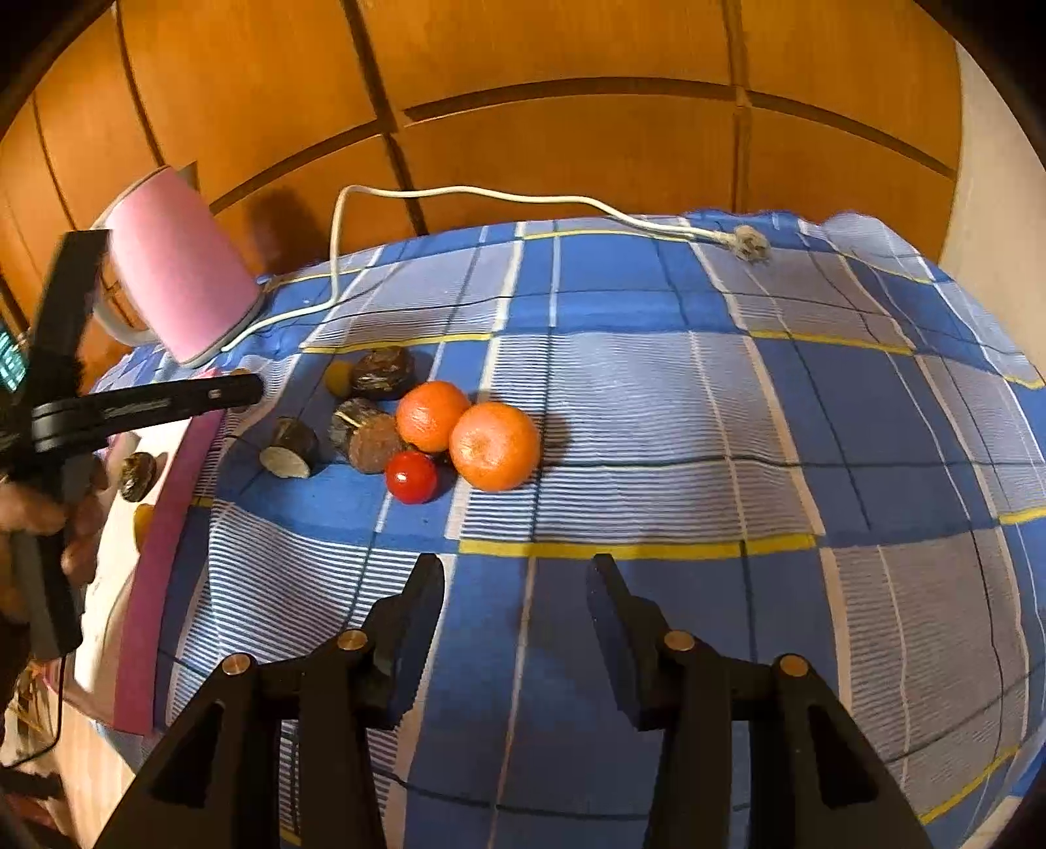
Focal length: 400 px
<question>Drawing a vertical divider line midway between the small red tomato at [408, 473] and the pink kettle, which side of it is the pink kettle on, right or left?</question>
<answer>left</answer>
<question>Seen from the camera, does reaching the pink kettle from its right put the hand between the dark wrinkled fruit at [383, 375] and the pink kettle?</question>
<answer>yes</answer>
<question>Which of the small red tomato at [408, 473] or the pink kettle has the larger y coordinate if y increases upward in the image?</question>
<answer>the pink kettle</answer>
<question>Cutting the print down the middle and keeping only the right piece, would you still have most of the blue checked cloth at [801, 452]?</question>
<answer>yes</answer>
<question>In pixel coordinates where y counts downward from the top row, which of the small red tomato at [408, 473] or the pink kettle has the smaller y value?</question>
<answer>the pink kettle</answer>
